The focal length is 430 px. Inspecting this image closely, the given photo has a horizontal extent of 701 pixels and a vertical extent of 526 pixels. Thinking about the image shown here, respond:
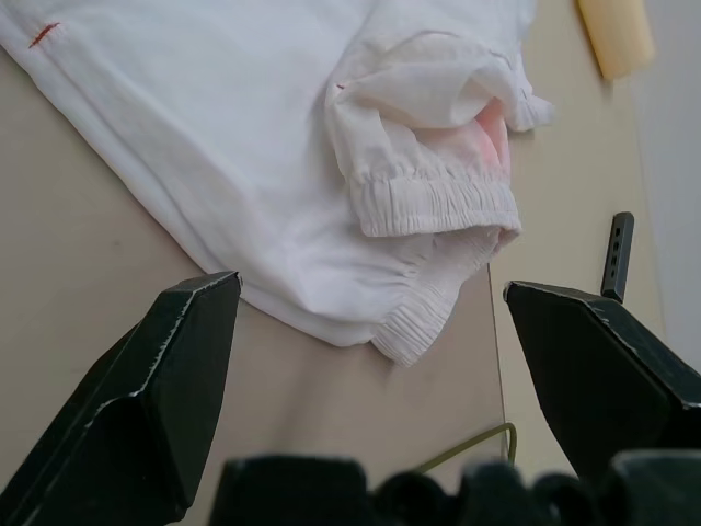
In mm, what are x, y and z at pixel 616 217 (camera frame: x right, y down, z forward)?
(306, -50, 480)

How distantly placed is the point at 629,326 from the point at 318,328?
11.5 cm

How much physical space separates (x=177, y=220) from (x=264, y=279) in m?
0.032

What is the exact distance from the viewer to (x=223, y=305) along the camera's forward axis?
0.295ft

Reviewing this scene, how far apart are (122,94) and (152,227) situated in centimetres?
4.0

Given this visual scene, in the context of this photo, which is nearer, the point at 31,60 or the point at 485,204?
the point at 31,60

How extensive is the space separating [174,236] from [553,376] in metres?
0.111

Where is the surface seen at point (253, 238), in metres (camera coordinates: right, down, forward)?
(-0.029, -0.008, 0.136)

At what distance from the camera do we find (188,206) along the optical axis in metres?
0.131

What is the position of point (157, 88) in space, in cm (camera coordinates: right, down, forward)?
(-5.6, -5.2, 12.7)

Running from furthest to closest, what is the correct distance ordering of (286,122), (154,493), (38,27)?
(286,122) > (38,27) > (154,493)

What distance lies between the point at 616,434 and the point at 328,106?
13.4 cm

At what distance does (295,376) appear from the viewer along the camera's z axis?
6.70 inches

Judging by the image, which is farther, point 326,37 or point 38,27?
point 326,37

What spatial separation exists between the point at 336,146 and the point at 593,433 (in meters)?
0.120

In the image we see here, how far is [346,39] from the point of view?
0.181 metres

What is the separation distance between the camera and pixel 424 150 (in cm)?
17.1

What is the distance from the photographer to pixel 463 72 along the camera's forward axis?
163mm

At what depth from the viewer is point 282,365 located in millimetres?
166

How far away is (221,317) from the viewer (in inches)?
3.45

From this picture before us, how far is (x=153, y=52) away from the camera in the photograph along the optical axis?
0.422 feet

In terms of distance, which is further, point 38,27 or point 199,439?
point 38,27

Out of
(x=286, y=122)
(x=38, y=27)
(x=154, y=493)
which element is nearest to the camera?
(x=154, y=493)
